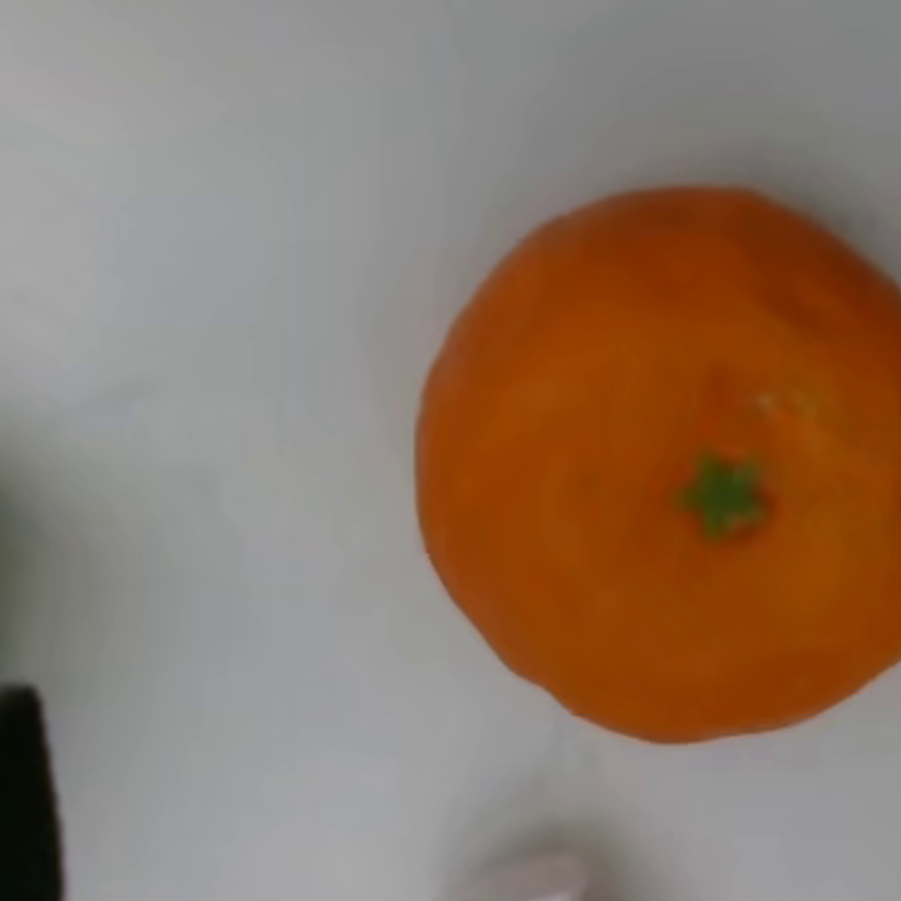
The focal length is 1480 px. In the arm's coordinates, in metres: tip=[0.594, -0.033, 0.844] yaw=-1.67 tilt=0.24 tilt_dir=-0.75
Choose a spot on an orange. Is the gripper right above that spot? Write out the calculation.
Orange: pixel (695, 464)
Going straight down, the gripper lands at: (525, 506)
Offset right in the image ≈ 0.021 m
Offset up in the image ≈ 0.005 m
Image right, in the arm's axes = (cos(yaw), sin(yaw)) = (cos(-1.67), sin(-1.67)) = (-0.099, -0.995)
Image up, in the arm's axes = (-sin(yaw), cos(yaw)) = (0.995, -0.099)
Move = offset right · image right + offset up · image up = 0.021 · (-0.099, -0.995) + 0.005 · (0.995, -0.099) = (0.003, -0.021) m
Goal = tip + move = (0.594, -0.033) + (0.003, -0.021) = (0.597, -0.054) m
Length of the move = √(0.003² + (-0.021)²) = 0.021 m
Lined up (within 0.02 m)? 0.021 ≥ 0.02, so no
